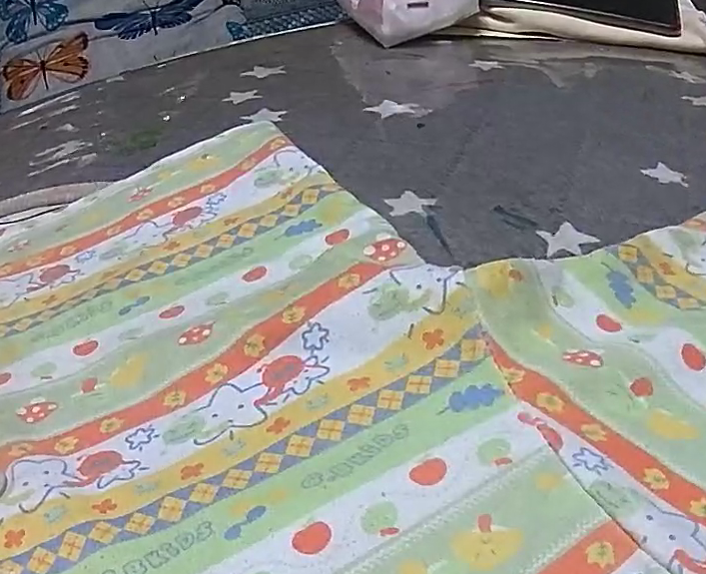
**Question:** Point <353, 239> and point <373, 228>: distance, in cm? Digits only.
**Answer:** 1.0

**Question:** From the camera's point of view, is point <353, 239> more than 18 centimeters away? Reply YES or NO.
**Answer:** YES

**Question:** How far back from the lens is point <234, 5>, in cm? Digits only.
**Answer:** 171.5

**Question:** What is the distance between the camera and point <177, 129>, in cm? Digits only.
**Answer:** 42.0

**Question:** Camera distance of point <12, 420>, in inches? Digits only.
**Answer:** 8.9

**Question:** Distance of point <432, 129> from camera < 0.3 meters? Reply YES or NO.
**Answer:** NO

